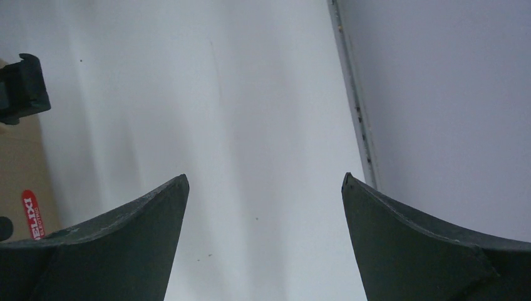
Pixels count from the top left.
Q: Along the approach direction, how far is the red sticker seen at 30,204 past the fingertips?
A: 2.7 inches
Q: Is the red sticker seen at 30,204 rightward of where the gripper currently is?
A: no
